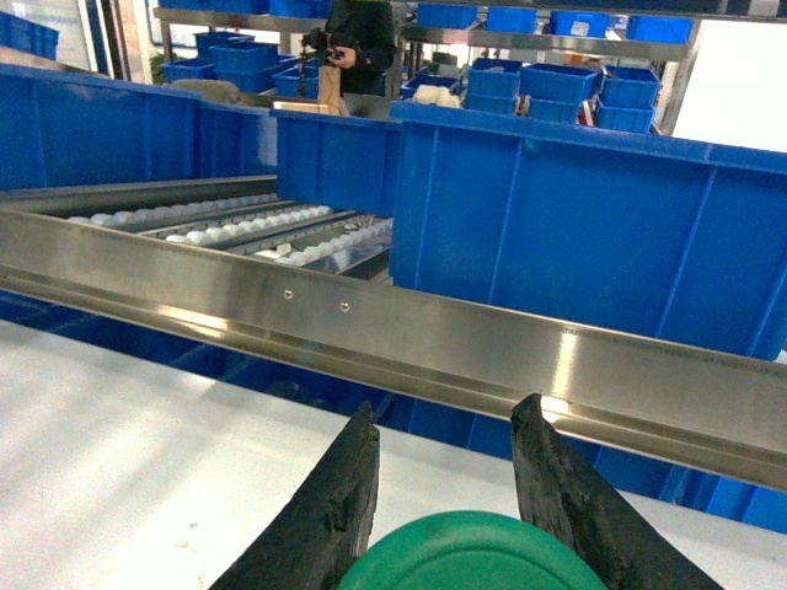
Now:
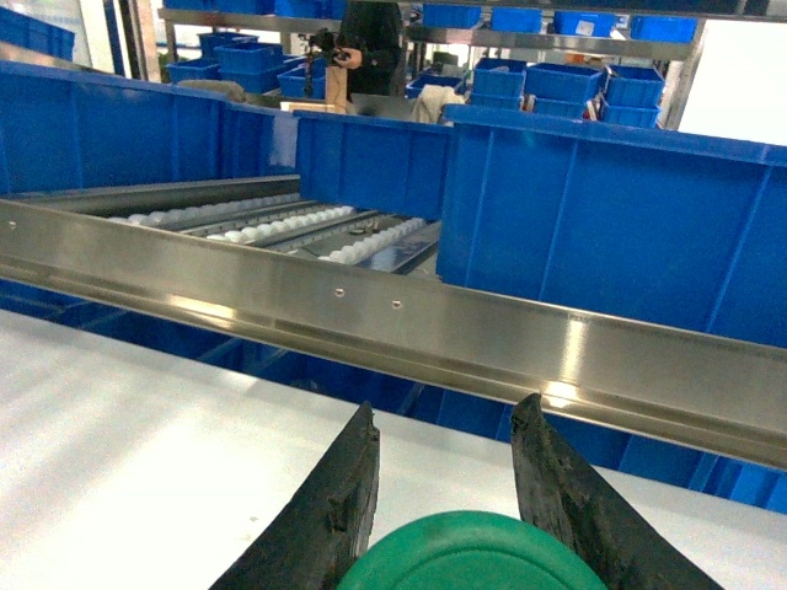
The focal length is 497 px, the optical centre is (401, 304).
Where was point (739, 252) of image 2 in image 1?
[687, 255]
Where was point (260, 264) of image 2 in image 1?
[212, 266]
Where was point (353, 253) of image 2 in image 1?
[316, 254]
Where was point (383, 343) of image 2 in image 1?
[333, 346]
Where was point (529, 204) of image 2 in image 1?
[476, 205]
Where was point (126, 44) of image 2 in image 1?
[108, 43]
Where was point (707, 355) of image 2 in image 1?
[655, 360]
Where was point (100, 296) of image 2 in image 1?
[58, 298]
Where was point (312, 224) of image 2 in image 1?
[284, 224]
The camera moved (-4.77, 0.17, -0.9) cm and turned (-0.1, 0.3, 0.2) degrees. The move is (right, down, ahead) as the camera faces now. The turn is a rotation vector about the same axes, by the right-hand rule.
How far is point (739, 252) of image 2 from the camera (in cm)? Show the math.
Same point in image 1: (687, 255)
Lens distortion: small
Corrected for the turn = (687, 255) rotated by (0.1, -0.3, -0.2) degrees = (683, 253)
Parallax in x = 683 − 739 = -56 px
Pixels from centre = 683 − 401 = 282 px
Depth = (focal length × move right − pixels from centre × move ahead) ÷ parallax = (497 × (-4.77) − 282 × (-0.9)) ÷ (-56) = (-2370.69 − (-253.8)) ÷ (-56) = -2116.89 ÷ (-56) = 37.8 cm
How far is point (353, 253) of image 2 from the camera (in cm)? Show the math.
Same point in image 1: (316, 254)
Lens distortion: small
Corrected for the turn = (316, 254) rotated by (0.1, -0.3, -0.2) degrees = (313, 253)
Parallax in x = 313 − 353 = -40 px
Pixels from centre = 313 − 401 = -88 px
Depth = (focal length × move right − pixels from centre × move ahead) ÷ parallax = (497 × (-4.77) − (-88) × (-0.9)) ÷ (-40) = (-2370.69 − 79.2) ÷ (-40) = -2449.89 ÷ (-40) = 61.2 cm
